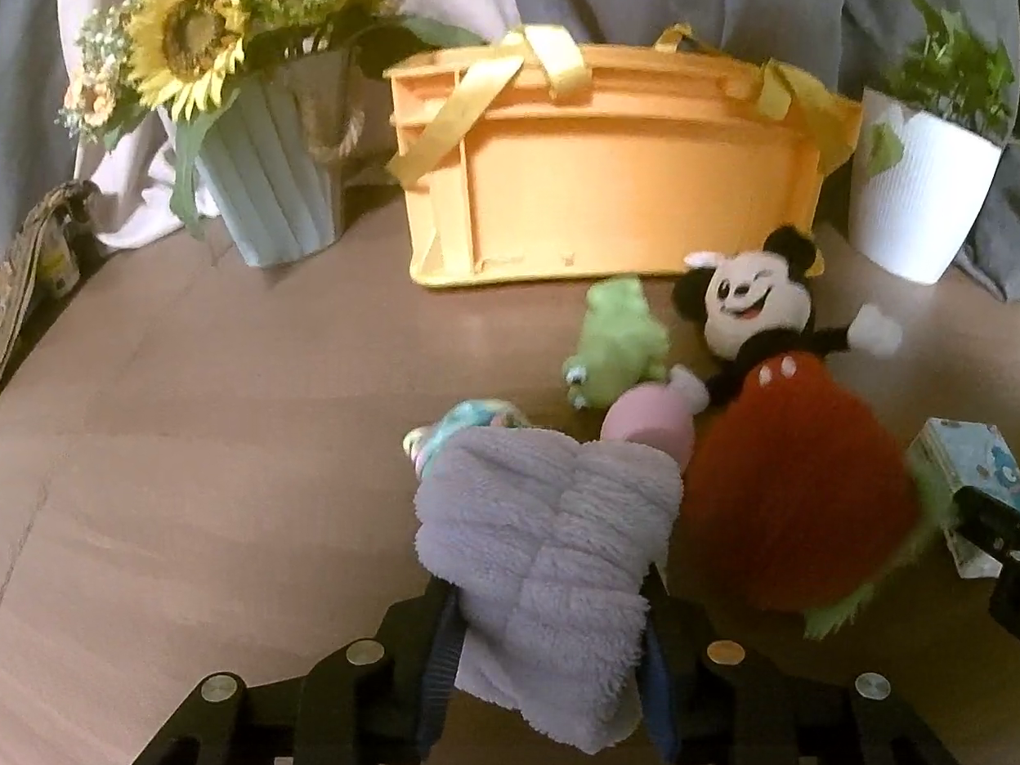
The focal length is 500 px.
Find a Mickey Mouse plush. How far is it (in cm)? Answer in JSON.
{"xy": [802, 501], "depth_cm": 12.7}
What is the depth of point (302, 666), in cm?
15.0
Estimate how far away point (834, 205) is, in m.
0.441
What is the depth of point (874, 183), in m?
0.318
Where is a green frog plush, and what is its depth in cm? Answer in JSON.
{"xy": [624, 342], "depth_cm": 20.9}
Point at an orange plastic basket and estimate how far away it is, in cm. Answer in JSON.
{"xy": [647, 168], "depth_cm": 26.0}
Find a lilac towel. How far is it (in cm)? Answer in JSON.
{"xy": [548, 530], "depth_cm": 10.2}
